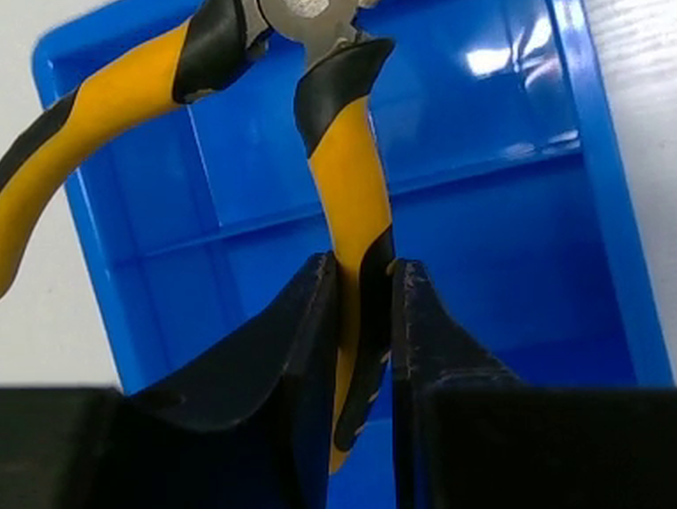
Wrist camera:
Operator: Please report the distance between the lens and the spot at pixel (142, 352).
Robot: The spot at pixel (142, 352) sits about 278 mm away.
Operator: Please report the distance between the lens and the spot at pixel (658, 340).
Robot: The spot at pixel (658, 340) sits about 202 mm away.
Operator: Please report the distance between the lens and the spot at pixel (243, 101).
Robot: The spot at pixel (243, 101) sits about 325 mm away.
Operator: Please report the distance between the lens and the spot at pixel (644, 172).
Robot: The spot at pixel (644, 172) sits about 269 mm away.
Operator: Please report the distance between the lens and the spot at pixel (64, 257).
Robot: The spot at pixel (64, 257) sits about 390 mm away.
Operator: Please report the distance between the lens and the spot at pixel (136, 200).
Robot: The spot at pixel (136, 200) sits about 292 mm away.
